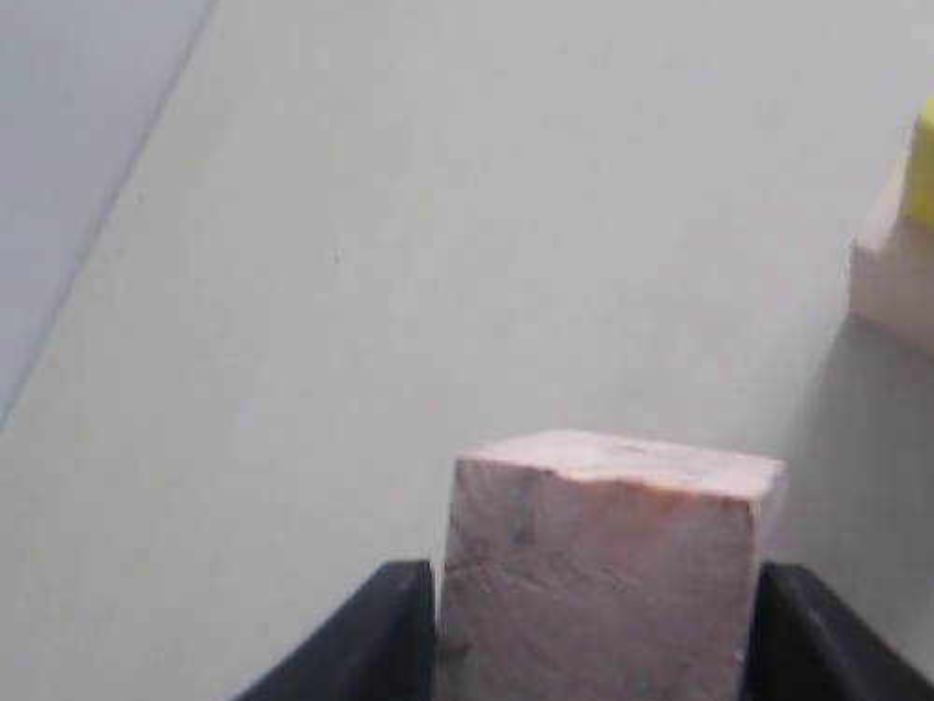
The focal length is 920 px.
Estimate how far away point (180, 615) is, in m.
0.397
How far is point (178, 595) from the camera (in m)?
0.399
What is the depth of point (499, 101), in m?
0.400
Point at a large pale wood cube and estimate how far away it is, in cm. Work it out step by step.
Position in the image: (604, 554)
Endpoints: (443, 587), (747, 638)
Apparent size = sqrt((747 - 443)**2 + (638 - 587)**2) = 308 px
Physical size ~ 3.8 cm
Depth = focal length * physical size / apparent size = 920 * 3.8 / 308 = 11.4 cm
